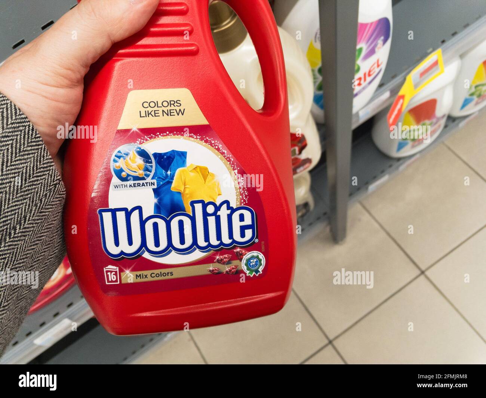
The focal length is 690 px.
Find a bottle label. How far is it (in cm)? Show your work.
Position in the image: (172, 203)
Edge pixels: (149, 90), (190, 286)
Span in the image = √((190 − 149)² + (286 − 90)²) = 200 px
True span ≈ 14.5 cm
Distance = focal length × true span ÷ span in the image = 690 × 14.5 ÷ 200 = 50.0 cm
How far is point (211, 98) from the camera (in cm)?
48.3
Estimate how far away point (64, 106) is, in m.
0.483
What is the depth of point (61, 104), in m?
0.481
